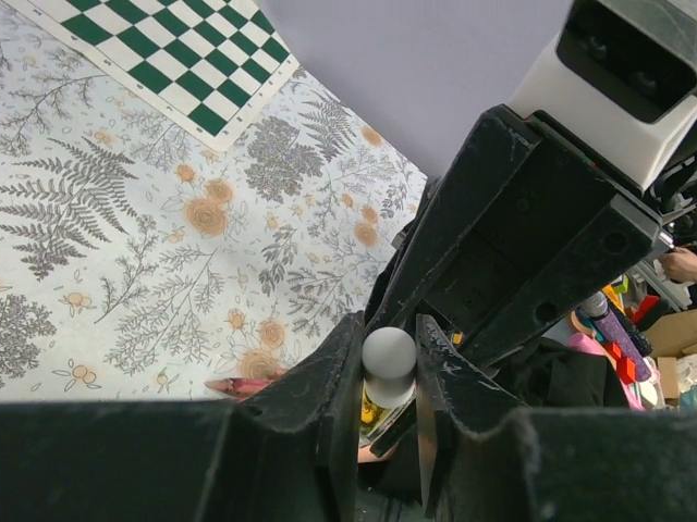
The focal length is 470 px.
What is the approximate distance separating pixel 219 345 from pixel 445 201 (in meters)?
0.33

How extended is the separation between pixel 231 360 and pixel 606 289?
86.8 centimetres

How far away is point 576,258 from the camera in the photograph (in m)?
0.15

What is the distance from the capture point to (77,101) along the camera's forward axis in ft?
1.60

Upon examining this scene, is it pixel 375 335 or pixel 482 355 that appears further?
pixel 482 355

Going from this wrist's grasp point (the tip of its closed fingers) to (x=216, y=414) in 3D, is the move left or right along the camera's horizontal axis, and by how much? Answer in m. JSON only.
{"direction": "left", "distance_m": 0.022}

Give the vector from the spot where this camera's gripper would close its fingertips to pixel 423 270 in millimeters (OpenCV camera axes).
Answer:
(14, -17, 20)

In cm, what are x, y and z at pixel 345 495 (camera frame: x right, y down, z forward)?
(0.0, 4.0, 7.9)

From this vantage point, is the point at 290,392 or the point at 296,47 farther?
the point at 296,47

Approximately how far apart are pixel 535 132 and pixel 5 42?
0.53 metres

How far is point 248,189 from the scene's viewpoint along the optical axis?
561 millimetres

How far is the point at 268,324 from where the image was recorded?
1.591 feet

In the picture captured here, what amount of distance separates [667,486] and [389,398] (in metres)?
0.10

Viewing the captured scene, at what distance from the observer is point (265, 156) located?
1.986ft

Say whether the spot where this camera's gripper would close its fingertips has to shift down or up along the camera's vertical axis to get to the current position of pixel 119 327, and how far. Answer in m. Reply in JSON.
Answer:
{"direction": "down", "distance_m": 0.035}

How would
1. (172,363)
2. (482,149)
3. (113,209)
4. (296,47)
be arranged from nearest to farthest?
(482,149), (172,363), (113,209), (296,47)

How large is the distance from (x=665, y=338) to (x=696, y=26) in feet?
11.29

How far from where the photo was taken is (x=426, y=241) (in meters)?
0.17

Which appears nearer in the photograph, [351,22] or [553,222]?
[553,222]

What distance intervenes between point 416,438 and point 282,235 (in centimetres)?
27.0

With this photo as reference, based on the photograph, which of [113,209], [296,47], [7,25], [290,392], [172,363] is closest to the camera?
[290,392]

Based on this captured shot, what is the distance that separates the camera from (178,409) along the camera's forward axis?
35 mm

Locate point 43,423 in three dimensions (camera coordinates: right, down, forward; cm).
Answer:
(-2.2, 1.2, 3.5)

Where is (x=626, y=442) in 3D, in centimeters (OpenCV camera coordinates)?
(1.9, 1.3, 3.0)

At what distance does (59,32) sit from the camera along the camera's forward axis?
517 mm

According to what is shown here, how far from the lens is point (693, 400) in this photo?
213.5cm

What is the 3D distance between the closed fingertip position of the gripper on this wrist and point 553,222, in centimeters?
7.4
